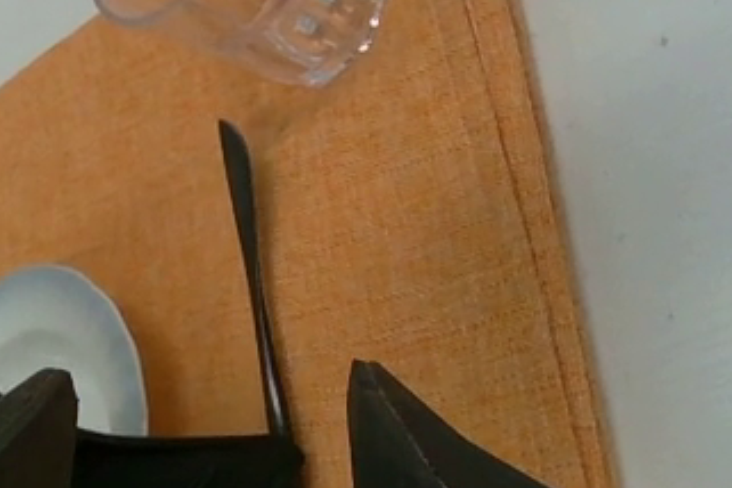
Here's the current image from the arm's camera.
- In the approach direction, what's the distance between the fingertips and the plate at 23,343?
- That'd be 16.2 centimetres.
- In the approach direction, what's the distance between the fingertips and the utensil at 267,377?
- That'd be 10.4 centimetres.
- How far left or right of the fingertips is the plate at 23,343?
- About 9.5 centimetres to the left, I think.
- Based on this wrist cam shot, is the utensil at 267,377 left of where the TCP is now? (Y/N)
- N
